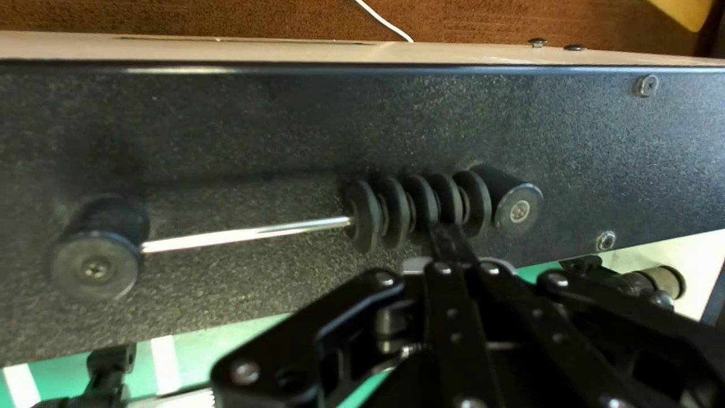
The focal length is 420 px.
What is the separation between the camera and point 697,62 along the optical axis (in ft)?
0.90

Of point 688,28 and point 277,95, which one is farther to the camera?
point 688,28

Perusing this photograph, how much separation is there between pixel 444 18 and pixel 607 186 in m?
1.01

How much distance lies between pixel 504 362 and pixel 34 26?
106.2 centimetres

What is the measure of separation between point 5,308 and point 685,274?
18.46 inches

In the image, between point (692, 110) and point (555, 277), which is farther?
point (692, 110)

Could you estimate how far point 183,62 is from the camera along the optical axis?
14.6cm

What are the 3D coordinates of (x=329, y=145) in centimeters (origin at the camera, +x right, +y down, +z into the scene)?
(-1.5, -2.5, 17.6)

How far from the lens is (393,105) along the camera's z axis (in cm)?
18.0

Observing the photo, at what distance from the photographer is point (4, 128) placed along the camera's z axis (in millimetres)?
131

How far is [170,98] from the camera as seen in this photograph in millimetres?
146

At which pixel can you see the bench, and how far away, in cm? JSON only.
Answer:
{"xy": [238, 130], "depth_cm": 15.9}

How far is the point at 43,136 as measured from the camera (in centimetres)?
13.6

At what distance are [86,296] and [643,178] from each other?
298 millimetres

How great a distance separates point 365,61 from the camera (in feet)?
0.57

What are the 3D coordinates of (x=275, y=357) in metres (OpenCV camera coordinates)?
(-0.019, 0.032, 0.089)

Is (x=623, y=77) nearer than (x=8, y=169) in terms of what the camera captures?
No

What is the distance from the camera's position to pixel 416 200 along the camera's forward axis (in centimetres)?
17.8
